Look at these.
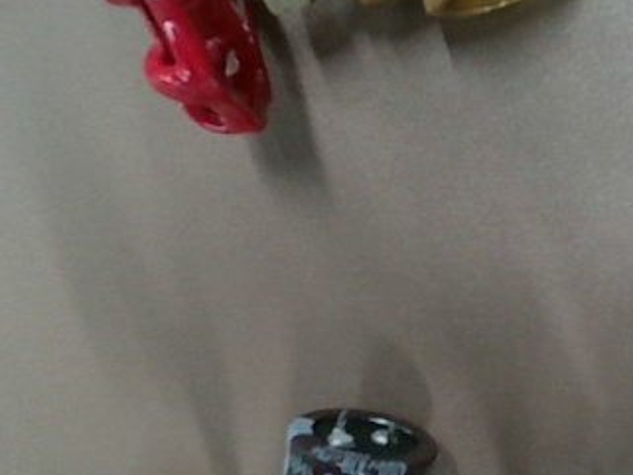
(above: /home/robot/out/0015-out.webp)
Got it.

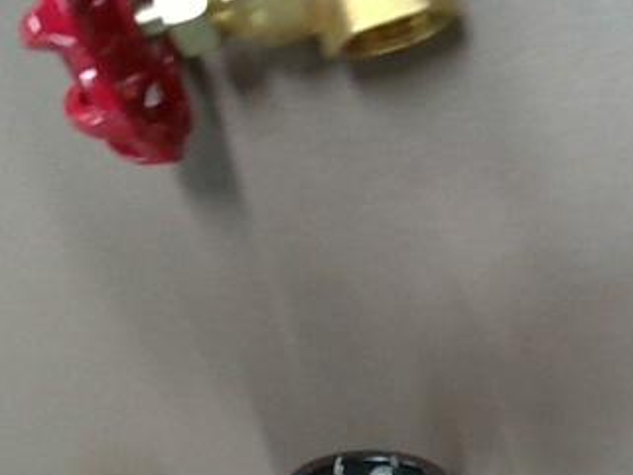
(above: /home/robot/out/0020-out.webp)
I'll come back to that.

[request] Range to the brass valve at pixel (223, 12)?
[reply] 148 millimetres
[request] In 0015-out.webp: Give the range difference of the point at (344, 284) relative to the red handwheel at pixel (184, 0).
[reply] 36 millimetres
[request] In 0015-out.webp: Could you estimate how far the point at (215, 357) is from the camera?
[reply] 182 millimetres
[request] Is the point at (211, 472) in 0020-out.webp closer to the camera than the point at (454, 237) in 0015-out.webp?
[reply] nope
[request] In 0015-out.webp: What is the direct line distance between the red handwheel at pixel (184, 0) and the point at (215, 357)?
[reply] 84 millimetres
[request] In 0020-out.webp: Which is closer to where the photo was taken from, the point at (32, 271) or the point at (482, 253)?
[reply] the point at (482, 253)
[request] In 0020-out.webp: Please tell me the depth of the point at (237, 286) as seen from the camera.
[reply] 182 millimetres
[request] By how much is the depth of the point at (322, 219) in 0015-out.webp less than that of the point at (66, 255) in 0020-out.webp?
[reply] 33 millimetres
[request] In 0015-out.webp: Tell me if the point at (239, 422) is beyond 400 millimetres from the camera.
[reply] nope
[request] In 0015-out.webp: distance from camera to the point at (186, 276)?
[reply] 183 millimetres
